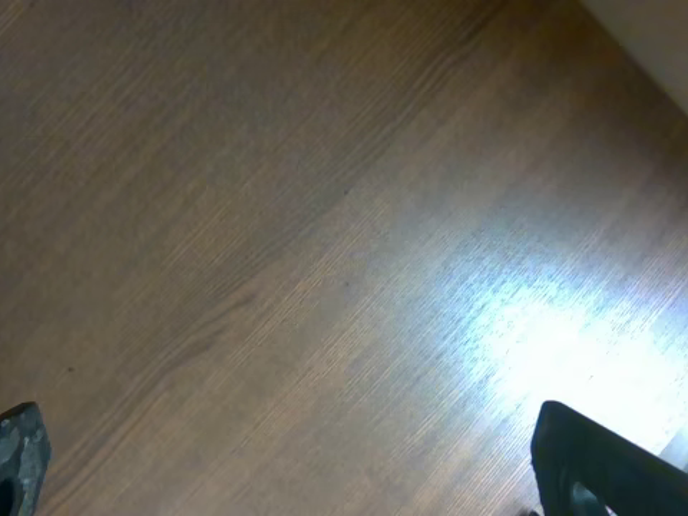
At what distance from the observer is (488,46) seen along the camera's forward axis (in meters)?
0.403

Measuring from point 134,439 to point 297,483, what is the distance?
138 mm

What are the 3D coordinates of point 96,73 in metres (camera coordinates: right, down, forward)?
(-0.190, -0.142, 0.337)

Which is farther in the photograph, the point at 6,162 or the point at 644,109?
the point at 644,109

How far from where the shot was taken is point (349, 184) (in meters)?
0.383

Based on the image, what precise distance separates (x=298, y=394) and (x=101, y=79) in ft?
0.966

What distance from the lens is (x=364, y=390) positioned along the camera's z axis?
393 mm

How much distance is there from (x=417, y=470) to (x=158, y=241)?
0.953ft

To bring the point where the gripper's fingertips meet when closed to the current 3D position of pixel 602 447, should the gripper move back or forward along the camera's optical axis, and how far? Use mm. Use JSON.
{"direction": "back", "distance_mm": 17}

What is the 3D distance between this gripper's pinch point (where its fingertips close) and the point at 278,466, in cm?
32.0

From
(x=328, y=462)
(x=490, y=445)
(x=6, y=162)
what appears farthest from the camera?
(x=490, y=445)

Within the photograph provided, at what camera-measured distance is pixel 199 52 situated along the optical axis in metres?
0.353

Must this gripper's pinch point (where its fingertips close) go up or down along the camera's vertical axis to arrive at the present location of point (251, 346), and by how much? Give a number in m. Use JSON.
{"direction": "down", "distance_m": 0.037}

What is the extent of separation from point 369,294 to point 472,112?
0.176 meters

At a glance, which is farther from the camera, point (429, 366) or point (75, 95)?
point (429, 366)

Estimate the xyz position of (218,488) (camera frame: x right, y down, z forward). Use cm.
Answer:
(-10.3, 18.8, 37.0)

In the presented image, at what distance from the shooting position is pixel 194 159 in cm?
35.5

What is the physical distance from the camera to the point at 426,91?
1.289 ft

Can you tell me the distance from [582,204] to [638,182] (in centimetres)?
5.7

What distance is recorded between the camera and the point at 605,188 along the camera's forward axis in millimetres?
431

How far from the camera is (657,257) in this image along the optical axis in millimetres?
445

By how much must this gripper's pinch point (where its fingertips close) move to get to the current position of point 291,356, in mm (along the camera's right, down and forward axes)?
(-33, 46, 284)

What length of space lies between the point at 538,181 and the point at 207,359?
1.038 ft

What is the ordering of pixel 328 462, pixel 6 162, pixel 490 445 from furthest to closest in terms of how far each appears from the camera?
pixel 490 445, pixel 328 462, pixel 6 162

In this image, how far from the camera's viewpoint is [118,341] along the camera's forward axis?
34.8cm

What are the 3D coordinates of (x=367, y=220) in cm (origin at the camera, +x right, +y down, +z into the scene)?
(1.8, -3.1, 38.7)

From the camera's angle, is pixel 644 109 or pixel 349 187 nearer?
pixel 349 187
